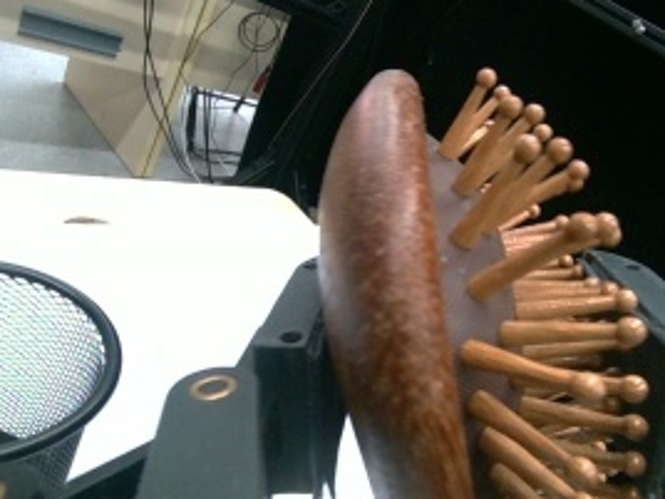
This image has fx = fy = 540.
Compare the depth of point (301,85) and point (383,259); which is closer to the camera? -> Should be point (383,259).
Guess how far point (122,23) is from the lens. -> That's 1.397 meters.
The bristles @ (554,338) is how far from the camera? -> Approximately 0.079 meters.
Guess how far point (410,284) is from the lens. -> Roughly 0.066 meters from the viewpoint.
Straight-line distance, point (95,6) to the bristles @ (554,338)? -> roughly 1.501 meters
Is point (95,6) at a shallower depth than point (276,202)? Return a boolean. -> false
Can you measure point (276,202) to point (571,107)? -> Looks like 0.781 meters.
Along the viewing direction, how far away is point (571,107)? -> I'd say 1.099 meters.
